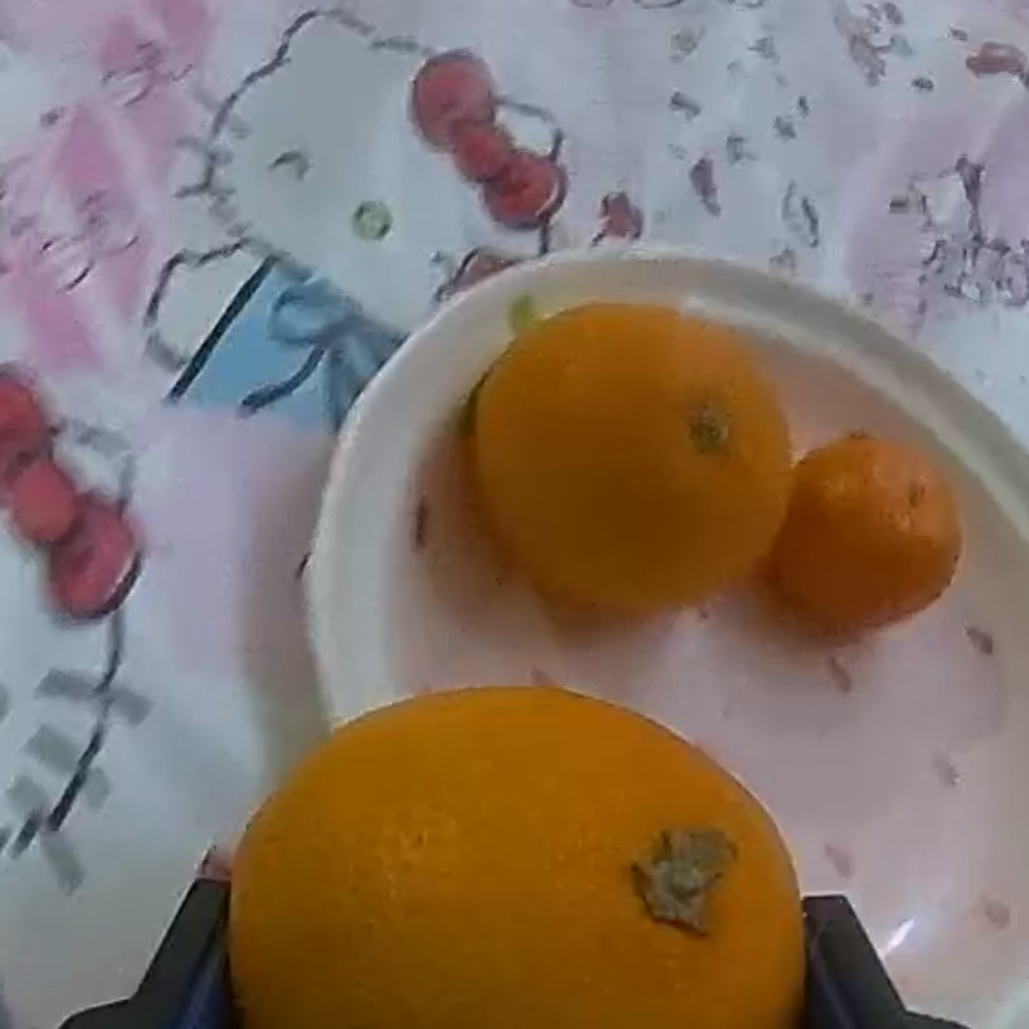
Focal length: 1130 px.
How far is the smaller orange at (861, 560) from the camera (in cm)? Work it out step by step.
Actual size ≈ 4.6 cm
Edges: (835, 639), (901, 444)
Apparent size = √((901 − 835)² + (639 − 444)²) = 206 px
Distance = focal length × actual size ÷ apparent size = 1130 × 4.6 ÷ 206 = 25.2 cm
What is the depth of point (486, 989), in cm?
8.9
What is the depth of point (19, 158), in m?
0.208
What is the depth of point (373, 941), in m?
0.091
